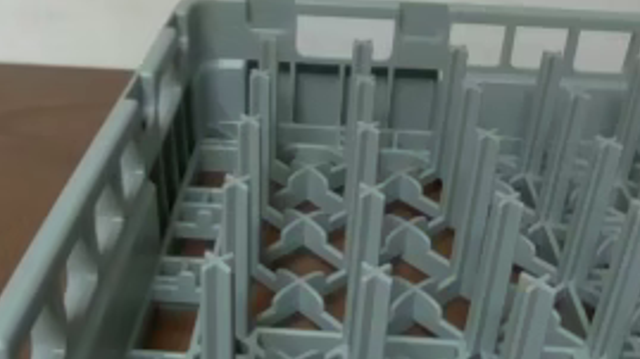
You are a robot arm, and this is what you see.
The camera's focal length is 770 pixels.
nearer to lens (the spot at 177,184 / the spot at 96,179): The spot at 96,179
the spot at 419,155 behind the spot at 27,336 (depth): 10.2 in
the spot at 593,103 distance from viewpoint: 18.0 in
the spot at 72,34 depth (from camera): 23.8 in
depth at the spot at 448,253: 16.3 in
